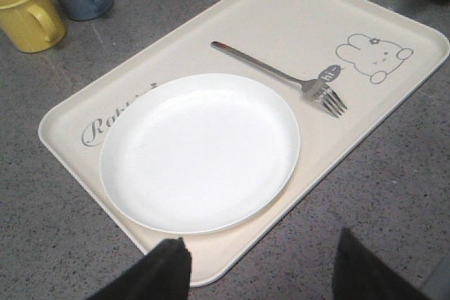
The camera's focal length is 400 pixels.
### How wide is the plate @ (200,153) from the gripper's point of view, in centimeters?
I'd say 18.0 cm.

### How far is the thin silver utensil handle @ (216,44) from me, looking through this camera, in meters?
0.472 m, roughly.

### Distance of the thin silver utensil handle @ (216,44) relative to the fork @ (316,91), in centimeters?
Estimated: 14.8 cm.

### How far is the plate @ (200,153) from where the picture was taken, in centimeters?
Depth: 38.0 cm.

